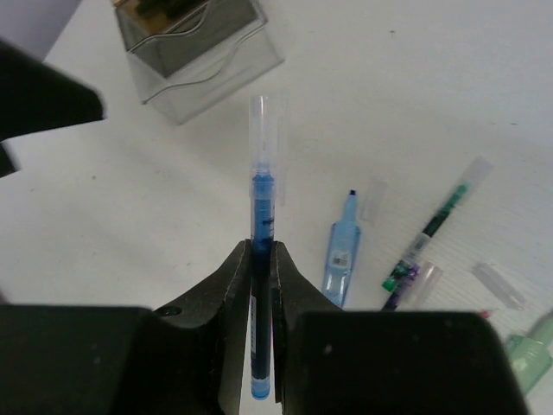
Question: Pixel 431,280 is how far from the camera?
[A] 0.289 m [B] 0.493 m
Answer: [A]

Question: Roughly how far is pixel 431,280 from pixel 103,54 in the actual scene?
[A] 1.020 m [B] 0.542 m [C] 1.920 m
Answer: [B]

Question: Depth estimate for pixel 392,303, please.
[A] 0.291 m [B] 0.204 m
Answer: [A]

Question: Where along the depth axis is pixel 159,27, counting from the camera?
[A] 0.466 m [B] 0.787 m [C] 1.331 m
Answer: [A]

